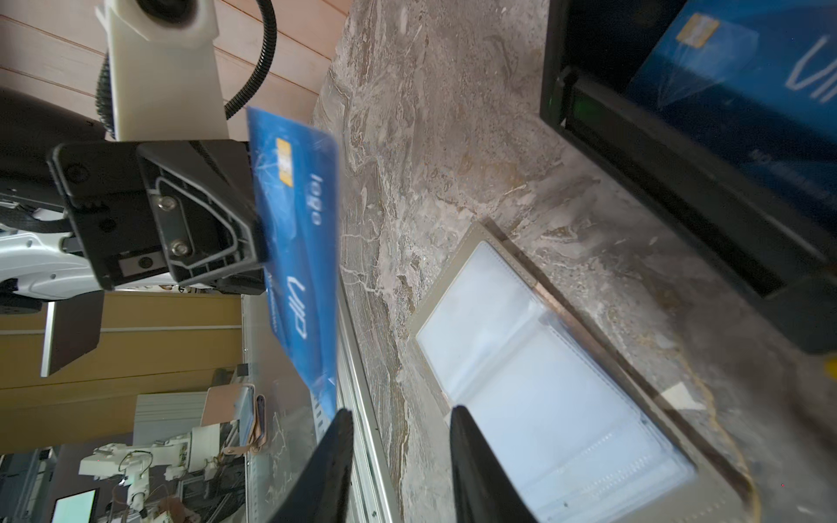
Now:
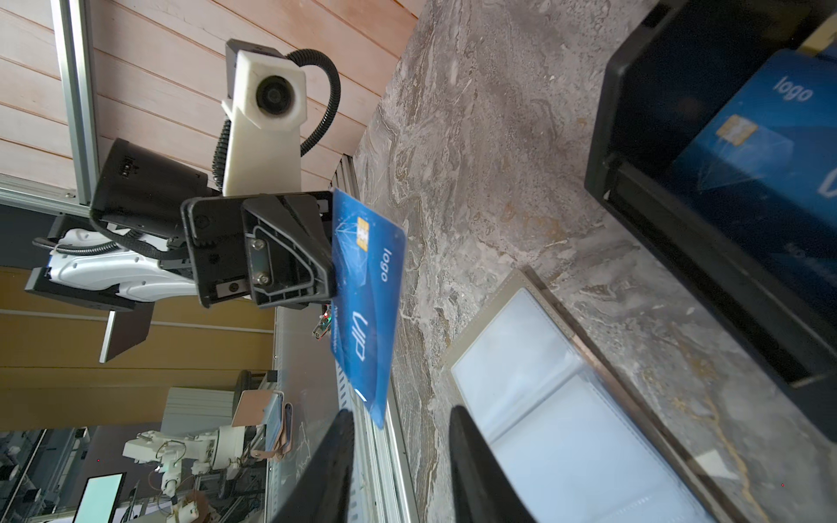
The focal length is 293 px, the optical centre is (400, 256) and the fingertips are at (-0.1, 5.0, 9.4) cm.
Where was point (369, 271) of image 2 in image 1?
[298, 215]
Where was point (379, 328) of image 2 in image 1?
[317, 290]
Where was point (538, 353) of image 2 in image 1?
[501, 306]
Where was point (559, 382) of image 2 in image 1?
[524, 334]
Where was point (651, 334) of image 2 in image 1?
[614, 272]
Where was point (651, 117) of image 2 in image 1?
[607, 23]
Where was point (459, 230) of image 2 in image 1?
[417, 191]
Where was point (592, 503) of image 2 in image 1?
[557, 448]
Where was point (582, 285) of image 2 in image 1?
[543, 230]
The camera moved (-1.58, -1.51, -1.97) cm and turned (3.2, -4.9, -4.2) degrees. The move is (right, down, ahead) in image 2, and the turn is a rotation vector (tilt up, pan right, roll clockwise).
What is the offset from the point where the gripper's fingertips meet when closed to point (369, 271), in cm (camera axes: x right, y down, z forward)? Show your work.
In image 1: (298, 215)
Lens distortion: small
Corrected for the turn = (298, 215) rotated by (-3.2, 4.9, 4.2) degrees = (328, 226)
Parallax in y = 226 - 271 = -45 px
Pixels from centre = 226 - 256 = -30 px
Depth = (focal length * move down - pixels from centre * move ahead) / parallax = (293 * (-1.51) - (-30) * (-1.97)) / (-45) = (-442.43 - 59.1) / (-45) = -501.53 / (-45) = 11.1 cm
Right of the camera = (x - centre x) * depth / focal length = (369 - 400) * 11.1 / 293 = -1.2 cm
Down from the camera = (y - centre y) * depth / focal length = (271 - 256) * 11.1 / 293 = 0.6 cm
Offset = (right, down, depth) - fingertips = (-1.2, 0.6, 11.1) - (-0.1, 5.0, 9.4) = (-1.1, -4.4, 1.7) cm
Would the fingertips close on that exact spot? no
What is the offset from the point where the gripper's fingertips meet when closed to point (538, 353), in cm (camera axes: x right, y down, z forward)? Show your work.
In image 1: (501, 306)
Lens distortion: small, but non-square pixels can throw off triangulation
Estimated depth ~ 18.7 cm
Right of the camera ~ 8.9 cm
Down from the camera ~ 5.8 cm
Offset = (right, down, depth) - fingertips = (8.9, 5.8, 18.7) - (-0.1, 5.0, 9.4) = (9.0, 0.8, 9.3) cm
Would the fingertips close on that exact spot? no
